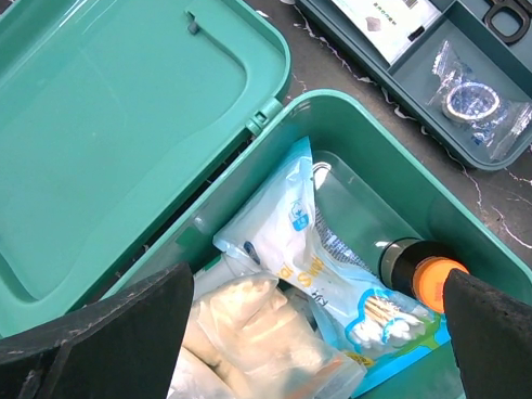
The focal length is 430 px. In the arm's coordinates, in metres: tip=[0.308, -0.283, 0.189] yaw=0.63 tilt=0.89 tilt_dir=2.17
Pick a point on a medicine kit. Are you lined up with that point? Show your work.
Medicine kit: at (134, 81)
Where the gripper would land, going straight down: (312, 256)
Gap right in the picture ≈ -0.103 m
Gap up in the picture ≈ 0.100 m
Picture right, in the arm's axes = (cos(yaw), sin(yaw)) = (cos(0.63), sin(0.63)) = (0.808, 0.589)
Picture up, in the arm's axes = (-sin(yaw), cos(yaw)) = (-0.589, 0.808)
Move = gap right × picture right + gap up × picture up = -0.103 × (0.808, 0.589) + 0.100 × (-0.589, 0.808) = (-0.142, 0.020) m
Target = tip + move = (0.308, -0.283) + (-0.142, 0.020) = (0.166, -0.263) m
Distance to move = √((-0.142)² + 0.020²) = 0.143 m
Lined up (within 0.02 m)? 0.143 ≥ 0.02, so no
